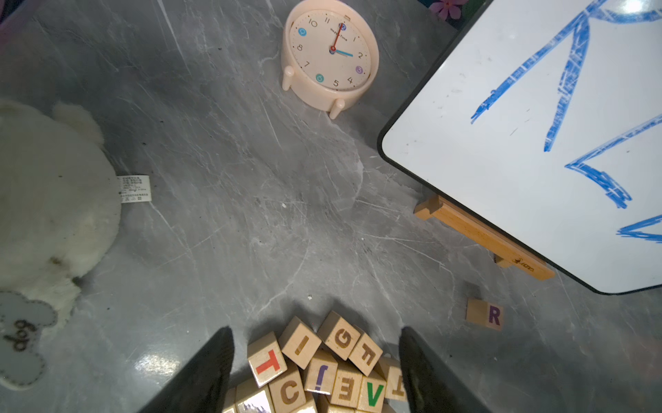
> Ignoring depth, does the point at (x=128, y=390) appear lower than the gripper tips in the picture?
yes
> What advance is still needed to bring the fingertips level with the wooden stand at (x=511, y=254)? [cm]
approximately 17.3 centimeters
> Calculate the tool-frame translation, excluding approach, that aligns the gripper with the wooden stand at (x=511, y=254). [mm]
right by 242 millimeters / down by 93 millimeters
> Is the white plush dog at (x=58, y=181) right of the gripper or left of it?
left
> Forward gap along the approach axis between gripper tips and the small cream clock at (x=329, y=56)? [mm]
approximately 271 millimeters
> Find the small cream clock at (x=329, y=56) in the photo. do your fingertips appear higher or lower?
lower
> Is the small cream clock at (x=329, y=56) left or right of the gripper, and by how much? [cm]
right by 1.2 centimeters
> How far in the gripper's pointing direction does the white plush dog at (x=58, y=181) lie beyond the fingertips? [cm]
approximately 7.9 centimeters
